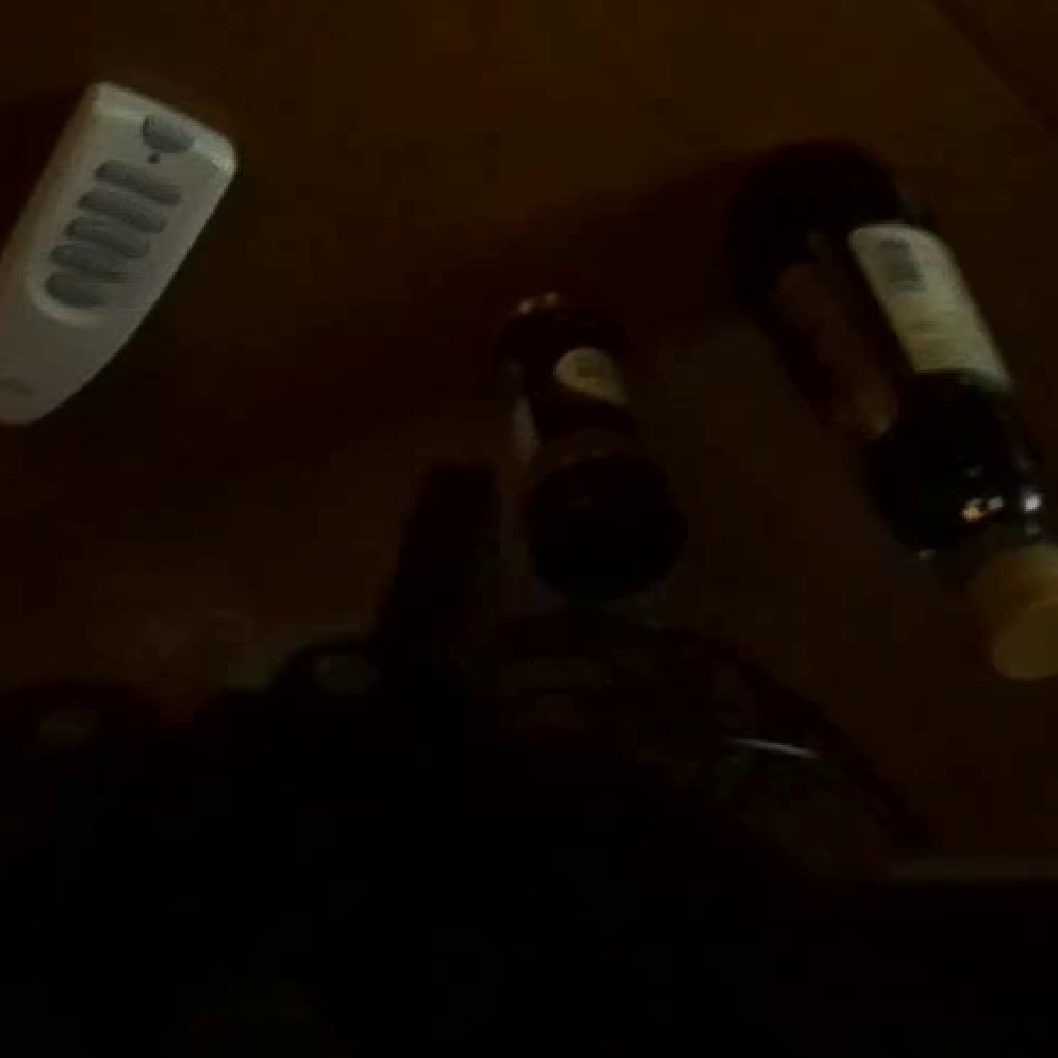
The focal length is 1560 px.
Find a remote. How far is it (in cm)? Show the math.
Pixel: (116, 218)
Endpoints: (13, 228), (154, 302)
Apparent size = √((154 − 13)² + (302 − 228)²) = 159 px
Real size ≈ 4.9 cm
Distance = focal length × real size ÷ apparent size = 1560 × 4.9 ÷ 159 = 48.1 cm
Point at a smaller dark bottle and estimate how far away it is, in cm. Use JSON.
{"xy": [597, 509], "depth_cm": 49.2}
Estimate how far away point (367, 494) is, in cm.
62.1
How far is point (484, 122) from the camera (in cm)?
52.8
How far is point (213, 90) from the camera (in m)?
0.498
